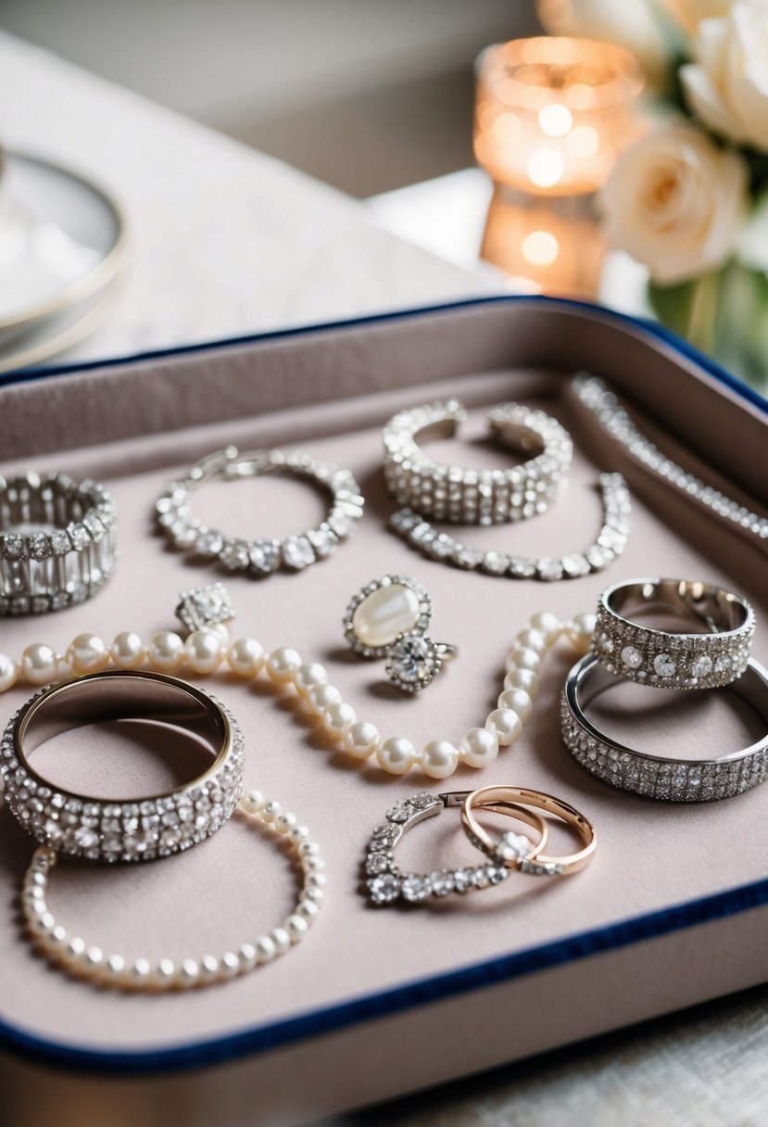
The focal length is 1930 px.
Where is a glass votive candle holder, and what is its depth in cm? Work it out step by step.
Pixel: (555, 113)
Opposite edges: (476, 151), (641, 72)
Span in pixels = √((641 - 476)² + (151 - 72)²) = 183 px
Actual span ≈ 8.2 cm
Distance from the camera = focal length · actual span / span in pixels = 1930 · 8.2 / 183 = 86.5 cm
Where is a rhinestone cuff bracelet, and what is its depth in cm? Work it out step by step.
Pixel: (477, 485)
Opposite edges: (385, 462), (568, 467)
Span in pixels = √((568 - 385)² + (467 - 462)²) = 183 px
Actual span ≈ 5.2 cm
Distance from the camera = focal length · actual span / span in pixels = 1930 · 5.2 / 183 = 54.8 cm
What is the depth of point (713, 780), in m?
0.450
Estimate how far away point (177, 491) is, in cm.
55.0
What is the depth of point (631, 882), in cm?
43.3
